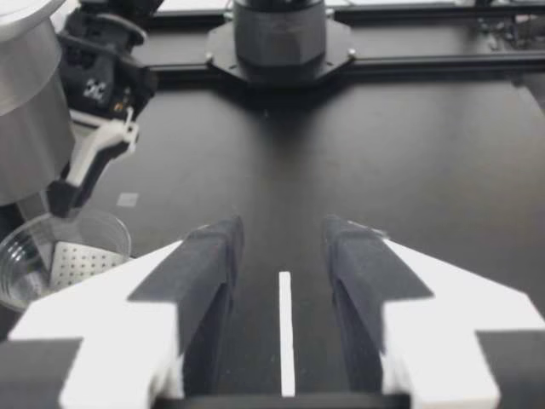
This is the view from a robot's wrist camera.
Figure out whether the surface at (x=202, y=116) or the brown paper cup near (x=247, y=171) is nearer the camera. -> This image doesn't seem to have a brown paper cup in it.
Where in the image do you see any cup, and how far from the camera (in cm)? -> (x=51, y=256), 45 centimetres
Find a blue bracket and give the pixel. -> The camera can't see the blue bracket from here.
